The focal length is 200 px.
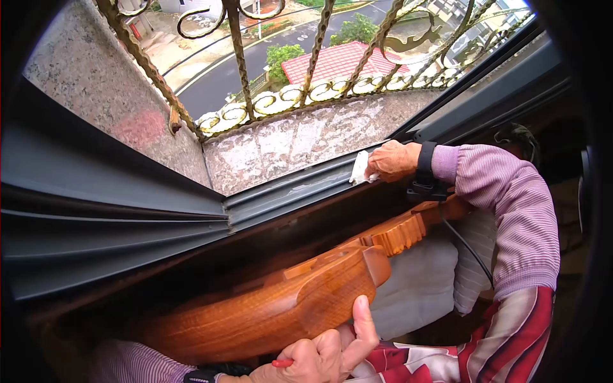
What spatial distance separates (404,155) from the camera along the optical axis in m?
0.267

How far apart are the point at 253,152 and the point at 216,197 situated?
134 mm

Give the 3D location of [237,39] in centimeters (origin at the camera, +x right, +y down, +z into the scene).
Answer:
(-7.3, -19.6, 17.7)

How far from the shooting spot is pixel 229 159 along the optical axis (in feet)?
1.375

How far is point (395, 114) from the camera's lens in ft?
1.586

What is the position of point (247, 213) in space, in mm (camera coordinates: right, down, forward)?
(-98, 33, 383)

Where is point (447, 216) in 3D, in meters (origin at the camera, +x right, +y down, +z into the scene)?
(0.250, 0.033, 0.252)

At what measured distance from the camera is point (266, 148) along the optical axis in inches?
16.93

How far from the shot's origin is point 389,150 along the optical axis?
0.302 m

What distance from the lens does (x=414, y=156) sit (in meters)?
0.249

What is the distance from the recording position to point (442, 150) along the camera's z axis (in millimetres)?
213

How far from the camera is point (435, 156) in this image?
0.723 ft

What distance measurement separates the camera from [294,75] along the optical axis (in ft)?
19.302
